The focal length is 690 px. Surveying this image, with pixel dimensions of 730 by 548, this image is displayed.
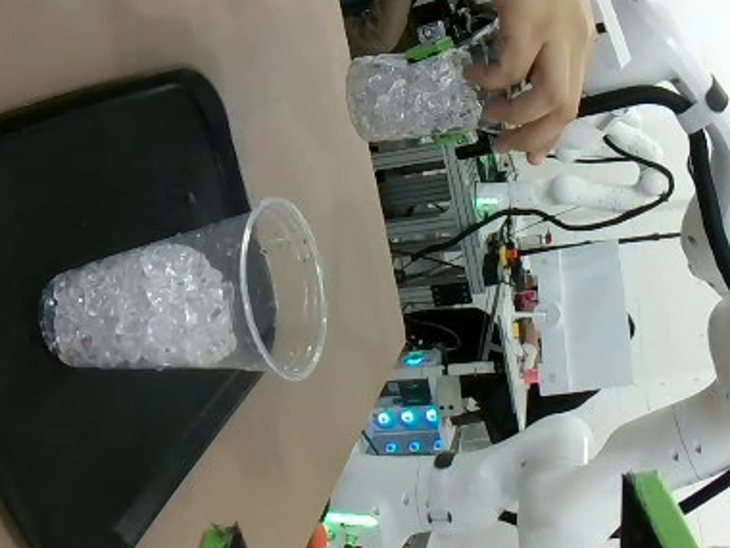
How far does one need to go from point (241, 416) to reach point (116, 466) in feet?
0.554

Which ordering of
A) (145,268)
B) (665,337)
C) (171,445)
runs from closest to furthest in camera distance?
(145,268)
(171,445)
(665,337)

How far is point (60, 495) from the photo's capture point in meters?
0.368

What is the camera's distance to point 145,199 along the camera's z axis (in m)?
0.478

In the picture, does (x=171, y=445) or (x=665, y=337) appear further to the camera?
(x=665, y=337)

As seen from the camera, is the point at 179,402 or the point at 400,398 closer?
the point at 179,402

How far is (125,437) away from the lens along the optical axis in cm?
43.5

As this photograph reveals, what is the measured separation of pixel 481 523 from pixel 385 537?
0.139m

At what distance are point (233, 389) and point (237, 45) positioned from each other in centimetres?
31.7

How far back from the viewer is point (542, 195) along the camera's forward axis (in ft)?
8.504

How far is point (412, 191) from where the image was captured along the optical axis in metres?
2.897

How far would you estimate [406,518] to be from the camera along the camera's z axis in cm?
92.7

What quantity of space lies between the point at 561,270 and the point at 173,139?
248.1cm

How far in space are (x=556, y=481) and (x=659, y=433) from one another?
0.487 feet

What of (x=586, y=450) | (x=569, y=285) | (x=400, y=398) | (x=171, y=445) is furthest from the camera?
(x=400, y=398)

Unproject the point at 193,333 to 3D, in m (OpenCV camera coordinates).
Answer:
(-0.085, 0.028, 0.331)

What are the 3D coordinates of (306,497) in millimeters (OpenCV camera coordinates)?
(-63, 227, 683)

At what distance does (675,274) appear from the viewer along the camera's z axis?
4020 millimetres

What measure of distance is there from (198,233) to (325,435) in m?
0.452

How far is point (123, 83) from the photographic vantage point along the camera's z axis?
444 millimetres

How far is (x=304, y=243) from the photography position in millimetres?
373

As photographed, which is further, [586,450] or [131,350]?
[586,450]

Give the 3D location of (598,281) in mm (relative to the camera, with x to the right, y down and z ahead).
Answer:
(940, 23, 2682)
